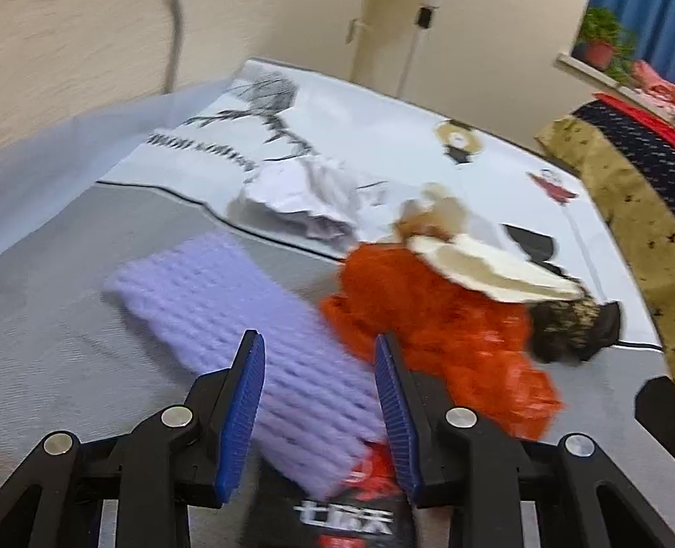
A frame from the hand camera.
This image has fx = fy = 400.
Point (202,330) sits 17.0 cm from the camera.
The camera sees point (471,145) at a depth of 45.6 cm.
The dark packet at pixel (329,528) lies at roughly 13.1 cm from the camera.
The distance between the lens and the crumpled plastic bag at pixel (447,337) is 15.5 cm.
From the viewpoint of this photo, point (420,339) is 16.2 cm away.
